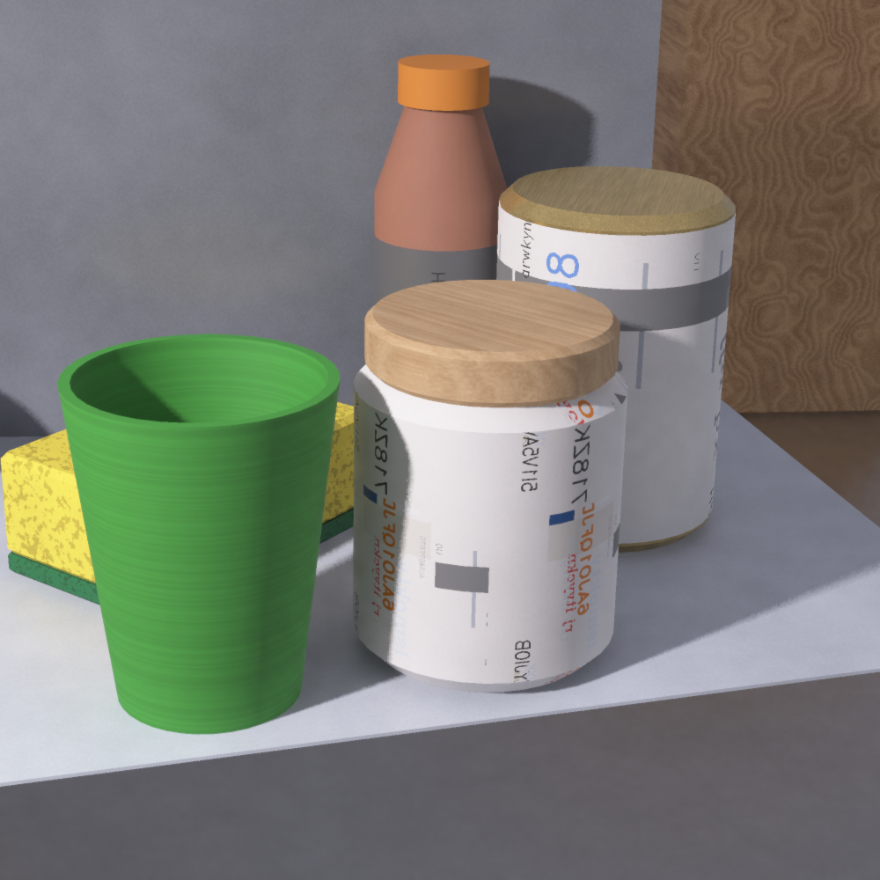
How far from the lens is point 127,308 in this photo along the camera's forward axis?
0.647 metres

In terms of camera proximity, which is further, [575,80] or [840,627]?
[575,80]

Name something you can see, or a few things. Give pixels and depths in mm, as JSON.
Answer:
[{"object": "cup", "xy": [203, 518], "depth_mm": 437}]

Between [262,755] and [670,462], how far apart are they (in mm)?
1479

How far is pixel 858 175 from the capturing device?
9.439 feet

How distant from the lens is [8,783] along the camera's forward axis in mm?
445

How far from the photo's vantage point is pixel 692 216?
1.778ft

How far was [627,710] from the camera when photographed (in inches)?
82.15

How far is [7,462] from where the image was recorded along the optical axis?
54.0 cm

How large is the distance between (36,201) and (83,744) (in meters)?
0.238

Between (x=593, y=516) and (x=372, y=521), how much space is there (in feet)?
0.194

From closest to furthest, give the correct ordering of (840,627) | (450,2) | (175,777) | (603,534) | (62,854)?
(603,534) → (840,627) → (450,2) → (62,854) → (175,777)

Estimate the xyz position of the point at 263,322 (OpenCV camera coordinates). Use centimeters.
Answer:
(-6.4, -4.2, 65.3)

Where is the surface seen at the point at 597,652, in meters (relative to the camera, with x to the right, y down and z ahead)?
(0.044, 0.059, 0.499)

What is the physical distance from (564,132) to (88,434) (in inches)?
10.29

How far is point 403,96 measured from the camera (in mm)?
587

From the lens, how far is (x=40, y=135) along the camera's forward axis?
2.040ft

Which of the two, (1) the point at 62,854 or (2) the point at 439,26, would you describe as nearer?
(2) the point at 439,26
